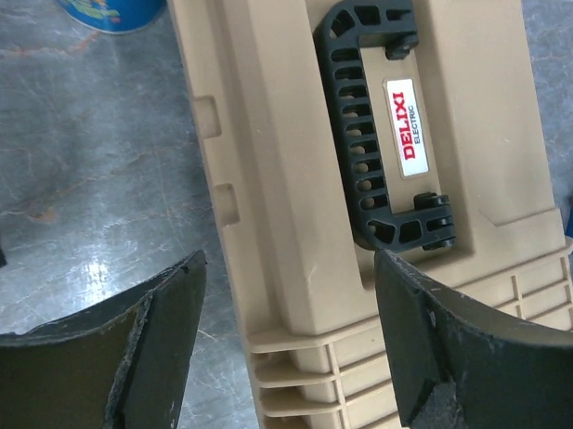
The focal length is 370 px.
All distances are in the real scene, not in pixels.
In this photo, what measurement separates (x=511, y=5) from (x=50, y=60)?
0.378 meters

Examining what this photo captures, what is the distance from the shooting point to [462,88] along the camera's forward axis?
214 mm

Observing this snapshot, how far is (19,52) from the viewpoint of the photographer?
329 millimetres

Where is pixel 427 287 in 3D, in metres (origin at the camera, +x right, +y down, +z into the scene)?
(0.040, 0.021, 0.103)

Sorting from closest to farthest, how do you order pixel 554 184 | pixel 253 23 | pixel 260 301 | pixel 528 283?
pixel 253 23 → pixel 260 301 → pixel 528 283 → pixel 554 184

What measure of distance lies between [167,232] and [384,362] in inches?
9.95

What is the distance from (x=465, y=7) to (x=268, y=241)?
185 millimetres

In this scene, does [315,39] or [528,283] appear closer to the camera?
[315,39]

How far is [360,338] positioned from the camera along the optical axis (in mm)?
187

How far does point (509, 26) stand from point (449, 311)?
229mm

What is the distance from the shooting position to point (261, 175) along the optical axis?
181 mm

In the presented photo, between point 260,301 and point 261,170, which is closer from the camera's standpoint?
point 261,170

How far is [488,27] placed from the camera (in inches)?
8.75

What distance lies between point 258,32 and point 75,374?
162 millimetres

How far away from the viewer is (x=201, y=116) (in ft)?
0.629

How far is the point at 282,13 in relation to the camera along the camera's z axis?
177 mm

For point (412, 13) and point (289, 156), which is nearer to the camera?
point (289, 156)

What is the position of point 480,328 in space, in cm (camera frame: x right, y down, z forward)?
(3.9, 2.3, 7.2)

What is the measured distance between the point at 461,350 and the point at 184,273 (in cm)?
8.6

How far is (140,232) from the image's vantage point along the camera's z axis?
1.177 feet

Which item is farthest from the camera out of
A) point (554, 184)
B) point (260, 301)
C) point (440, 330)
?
point (554, 184)

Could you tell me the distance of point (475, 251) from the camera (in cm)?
21.4

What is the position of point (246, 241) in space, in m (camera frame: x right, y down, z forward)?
(-0.022, 0.015, 0.199)
